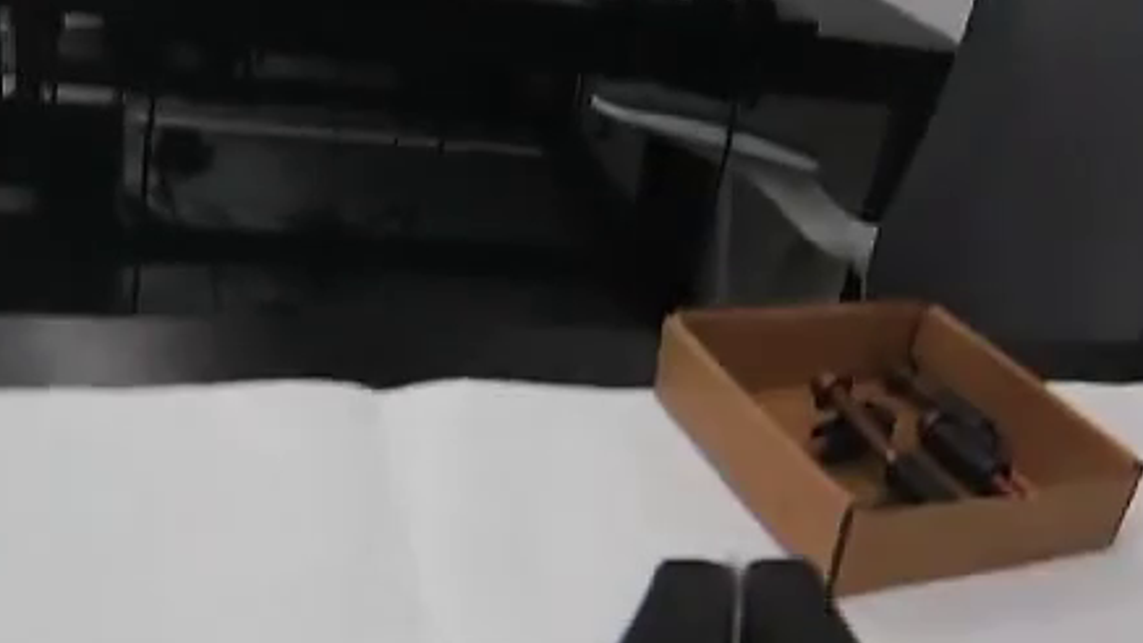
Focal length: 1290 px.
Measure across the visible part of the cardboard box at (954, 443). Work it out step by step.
Actual span ≈ 17.1 cm
Edges: (707, 454), (1109, 437)
Apparent span = √((1109 - 707)² + (454 - 437)²) = 402 px
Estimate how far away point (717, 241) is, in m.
2.166
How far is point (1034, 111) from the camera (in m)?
1.201
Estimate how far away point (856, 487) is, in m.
0.542
